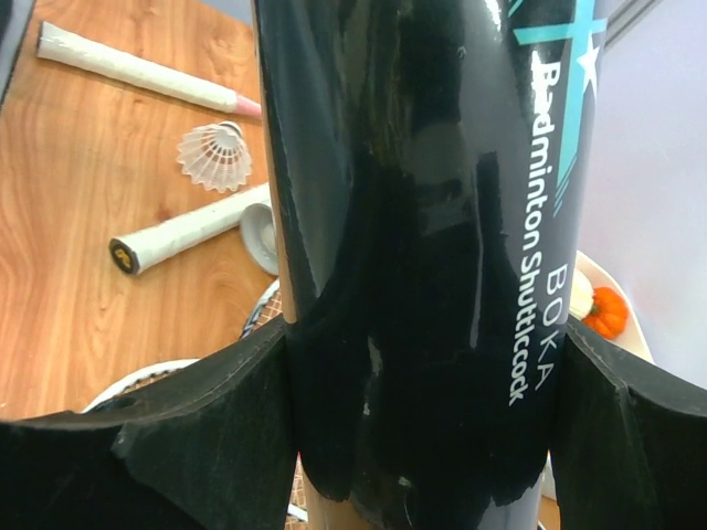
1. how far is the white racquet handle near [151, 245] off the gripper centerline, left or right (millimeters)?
Lining my fingers up with the white racquet handle near [151, 245] takes a sideways move of 197 millimeters to the left.
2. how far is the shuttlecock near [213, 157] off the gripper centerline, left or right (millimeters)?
Lining my fingers up with the shuttlecock near [213, 157] takes a sideways move of 190 millimeters to the left.
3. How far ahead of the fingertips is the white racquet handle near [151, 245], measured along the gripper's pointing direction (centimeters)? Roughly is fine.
In the gripper's forward direction, the gap from the tips to the white racquet handle near [151, 245] measures 15 centimeters.
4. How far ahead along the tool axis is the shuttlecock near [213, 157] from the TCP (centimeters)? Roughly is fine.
The approach-axis offset between the TCP and the shuttlecock near [213, 157] is 27 centimeters.
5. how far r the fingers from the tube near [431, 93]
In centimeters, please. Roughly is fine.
The tube near [431, 93] sits 9 centimeters from the gripper's fingertips.
